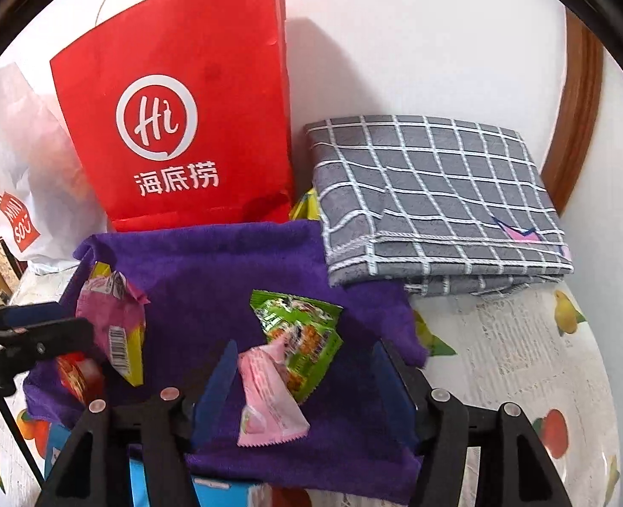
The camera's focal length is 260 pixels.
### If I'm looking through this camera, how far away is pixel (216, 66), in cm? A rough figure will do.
about 15 centimetres

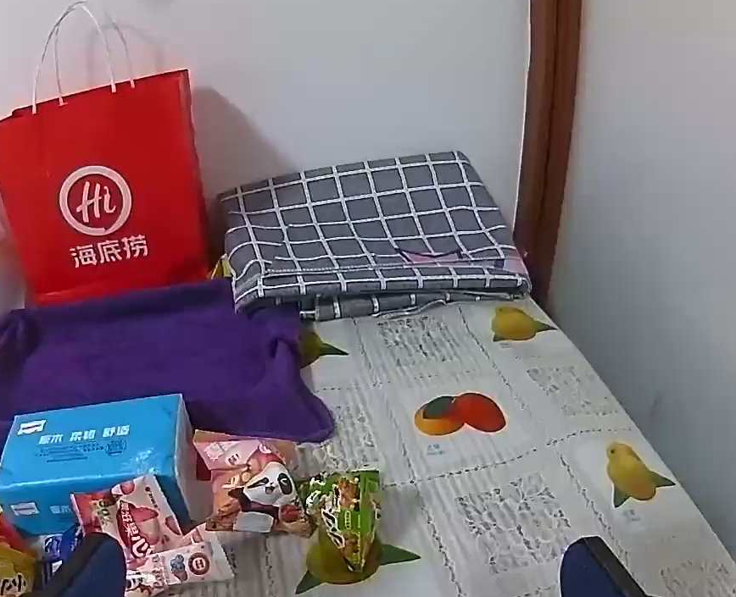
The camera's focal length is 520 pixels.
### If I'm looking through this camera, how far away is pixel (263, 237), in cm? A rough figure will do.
about 59 centimetres

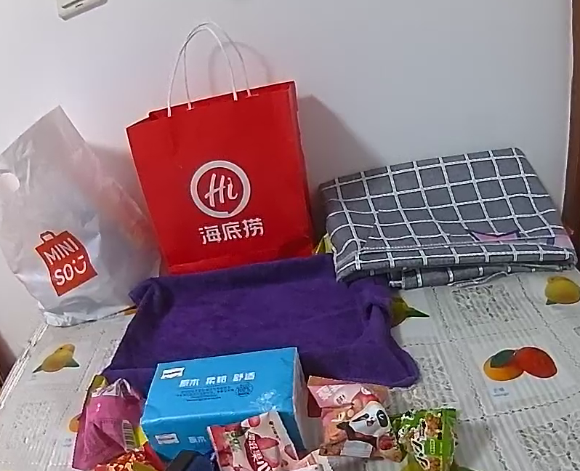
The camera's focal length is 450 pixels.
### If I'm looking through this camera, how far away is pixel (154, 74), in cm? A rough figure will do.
about 66 centimetres

